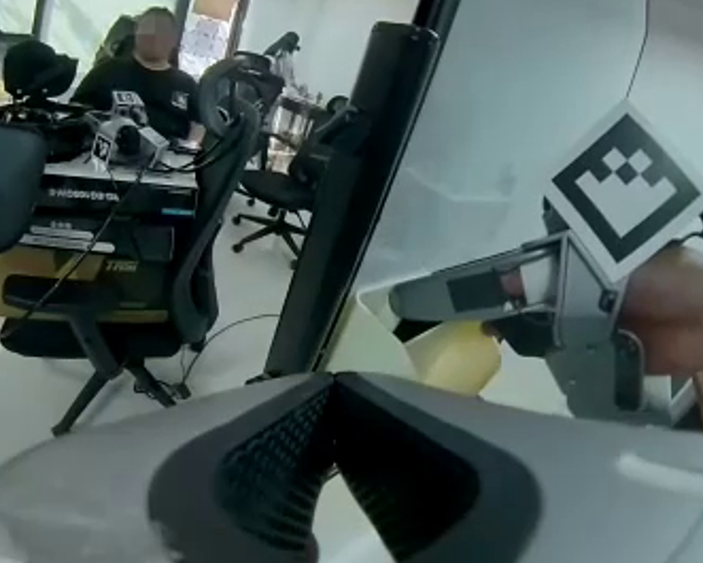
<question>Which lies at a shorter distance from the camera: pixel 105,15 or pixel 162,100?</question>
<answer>pixel 162,100</answer>
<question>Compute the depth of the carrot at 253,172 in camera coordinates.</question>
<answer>not in view</answer>
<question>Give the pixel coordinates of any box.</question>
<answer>453,353</answer>
